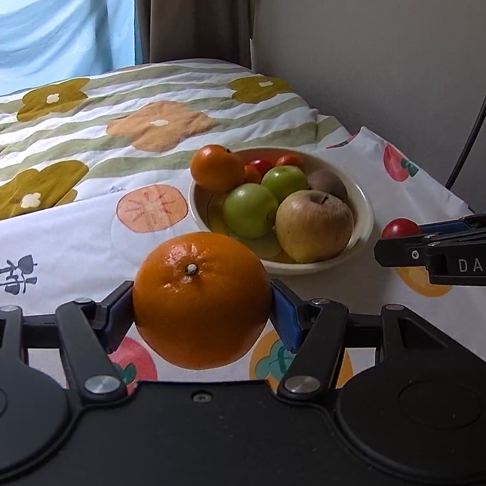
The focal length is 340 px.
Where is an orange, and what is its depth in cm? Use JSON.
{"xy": [201, 292], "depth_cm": 11.9}
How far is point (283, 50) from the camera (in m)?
1.276
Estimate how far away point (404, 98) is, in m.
0.832
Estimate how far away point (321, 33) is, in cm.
104.5
